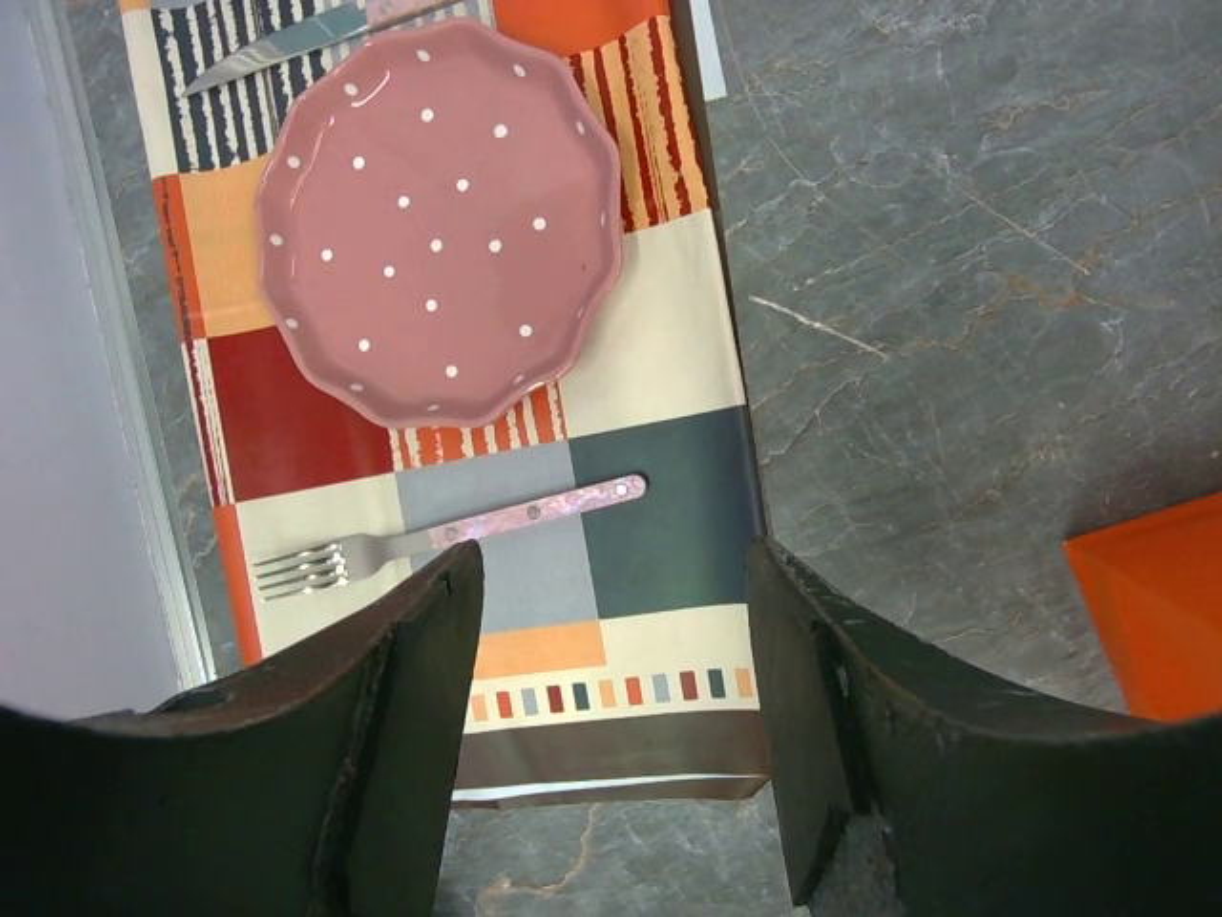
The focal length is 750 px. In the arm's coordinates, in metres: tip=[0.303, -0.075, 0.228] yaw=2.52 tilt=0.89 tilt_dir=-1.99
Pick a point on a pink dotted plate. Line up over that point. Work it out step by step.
Pink dotted plate: pixel (443, 243)
Spot straight below the gripper: (728, 495)
Error right in the picture ≈ -0.139 m
Error up in the picture ≈ 0.128 m
Picture right, in the arm's axes = (cos(yaw), sin(yaw)) = (cos(2.52), sin(2.52)) = (-0.813, 0.582)
Picture up, in the arm's axes = (-sin(yaw), cos(yaw)) = (-0.582, -0.813)
Move = error right · picture right + error up · picture up = -0.139 · (-0.813, 0.582) + 0.128 · (-0.582, -0.813) = (0.039, -0.185) m
Goal = tip + move = (0.303, -0.075) + (0.039, -0.185) = (0.342, -0.260) m
Length of the move = √(0.039² + (-0.185)²) = 0.189 m
Already lined up (within 0.02 m)? 0.189 ≥ 0.02, so no
